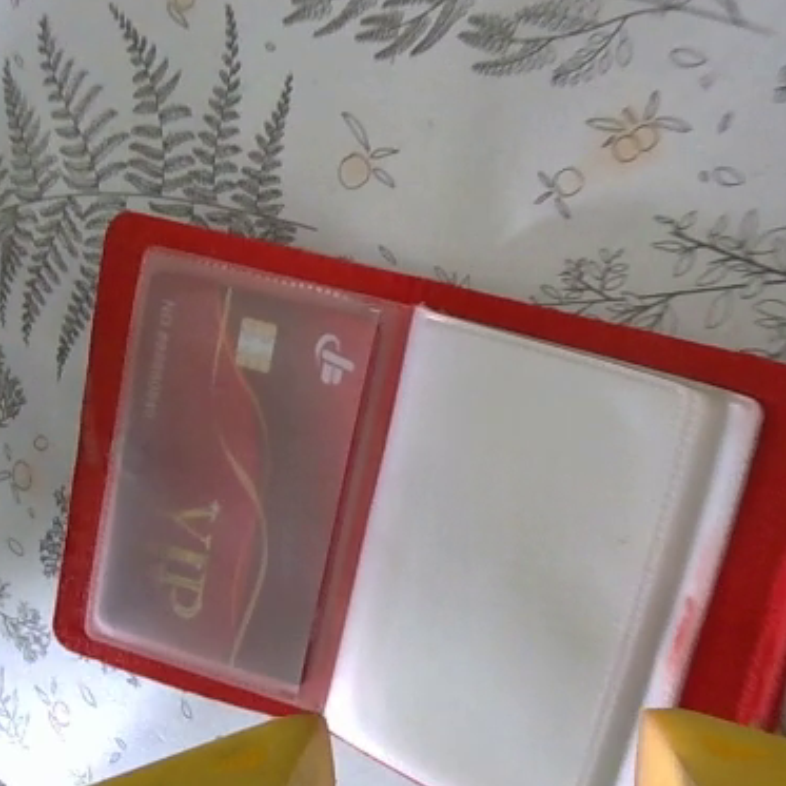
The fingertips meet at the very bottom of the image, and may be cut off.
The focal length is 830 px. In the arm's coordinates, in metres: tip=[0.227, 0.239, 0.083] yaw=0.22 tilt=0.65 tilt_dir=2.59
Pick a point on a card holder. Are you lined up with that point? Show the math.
Card holder: at (523, 567)
Where the gripper would land, going straight down: (657, 628)
Gap right in the picture ~ -0.027 m
Gap up in the picture ~ 0.010 m
Picture right, in the arm's axes = (cos(yaw), sin(yaw)) = (cos(0.22), sin(0.22)) = (0.976, 0.218)
Picture up, in the arm's axes = (-sin(yaw), cos(yaw)) = (-0.218, 0.976)
Move = gap right * picture right + gap up * picture up = -0.027 * (0.976, 0.218) + 0.010 * (-0.218, 0.976) = (-0.029, 0.004) m
Goal = tip + move = (0.227, 0.239) + (-0.029, 0.004) = (0.198, 0.243) m
Distance to move = sqrt((-0.029)**2 + 0.004**2) = 0.029 m
Lined up (within 0.02 m)? 0.029 >= 0.02, so no
